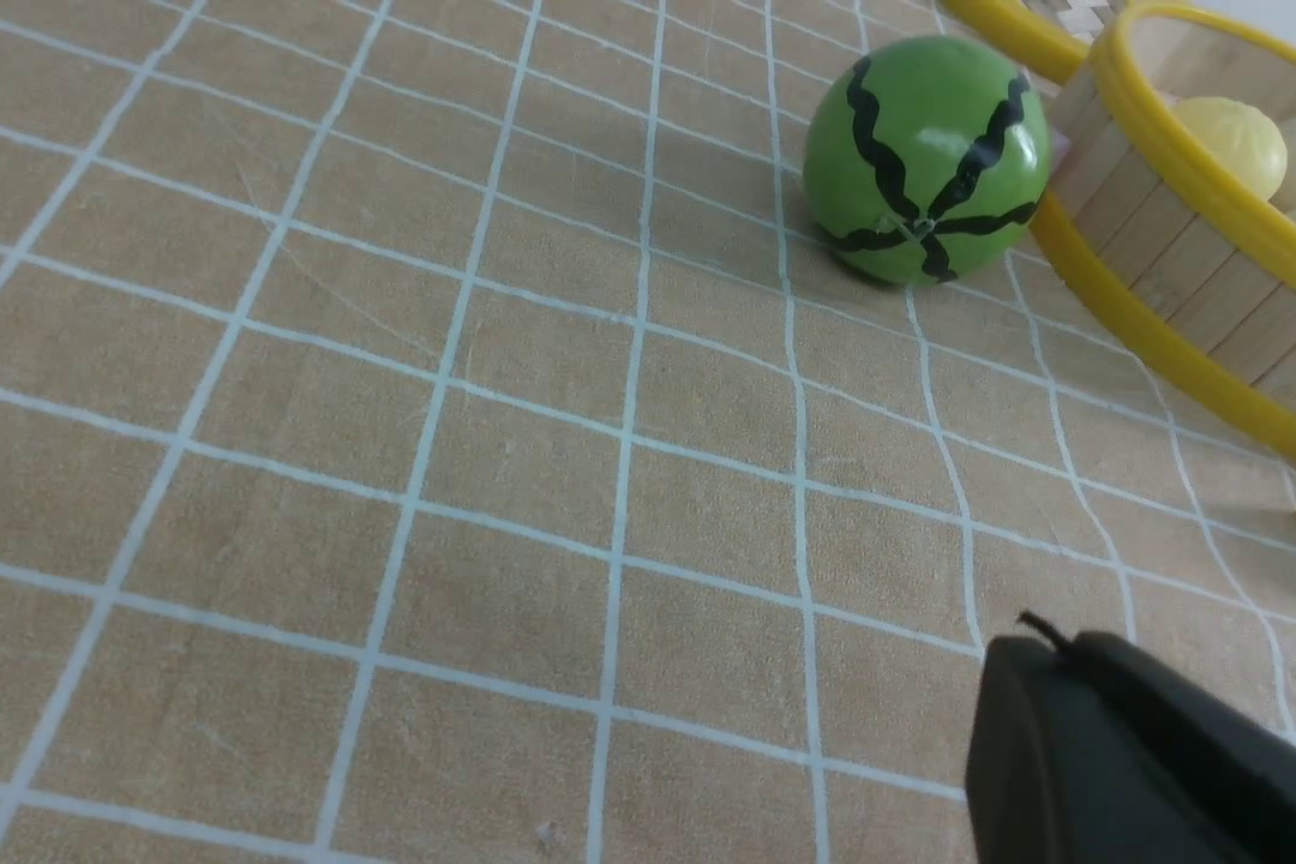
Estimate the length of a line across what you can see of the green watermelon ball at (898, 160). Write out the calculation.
Physical size ≈ 7.3 cm
Endpoints: (805, 160), (1049, 160)
Size in the image = 1049 - 805 = 244 px
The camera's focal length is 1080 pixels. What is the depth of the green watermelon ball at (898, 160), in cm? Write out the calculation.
Depth = focal length × physical size / size in the image = 1080 × 7.3 / 244 = 32.3 cm
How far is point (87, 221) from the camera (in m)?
0.257
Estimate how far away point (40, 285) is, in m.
0.241
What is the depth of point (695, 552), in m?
0.258
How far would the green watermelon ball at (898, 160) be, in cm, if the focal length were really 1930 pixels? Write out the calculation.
Depth = focal length × physical size / size in the image = 1930 × 7.3 / 244 = 57.7 cm
